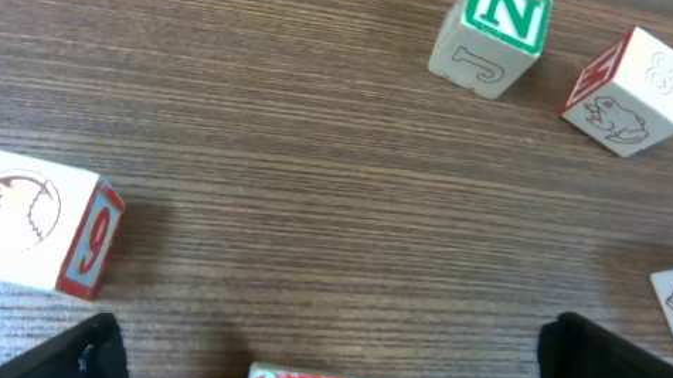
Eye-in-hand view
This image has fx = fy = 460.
How much reach is still needed along the approach axis to get level with the cube at <21, 228> in centimetres?
Answer:
~1.8 centimetres
wrist view, fingers at the cube at <21, 228>, up or down?
Answer:
up
In the left-right direction, how far is the cube at <21, 228> from the fingers in centimetres?
Answer:
7.2 centimetres left
